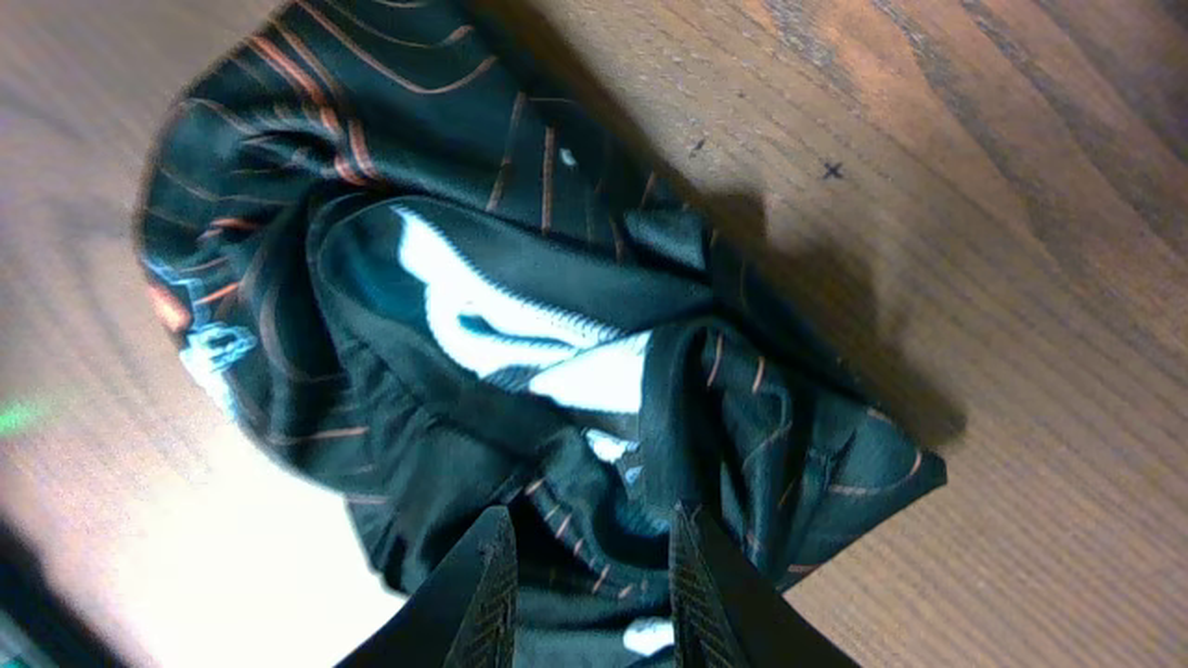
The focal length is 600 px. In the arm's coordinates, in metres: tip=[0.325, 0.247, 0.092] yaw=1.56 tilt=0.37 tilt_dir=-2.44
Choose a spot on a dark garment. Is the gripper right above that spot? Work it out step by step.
Dark garment: at (368, 121)
Where the gripper would land: (640, 446)
Error right in the image ≈ -0.073 m
Error up in the image ≈ 0.078 m
Image right, in the arm's axes = (cos(yaw), sin(yaw)) = (cos(1.56), sin(1.56)) = (0.011, 1.000)
Image up, in the arm's axes = (-sin(yaw), cos(yaw)) = (-1.000, 0.011)
Move = error right × image right + error up × image up = -0.073 × (0.011, 1.000) + 0.078 × (-1.000, 0.011) = (-0.079, -0.072) m
Target = tip + move = (0.325, 0.247) + (-0.079, -0.072) = (0.246, 0.175) m
Length of the move = √((-0.079)² + (-0.072)²) = 0.107 m
Lined up (within 0.02 m)? 0.107 ≥ 0.02, so no
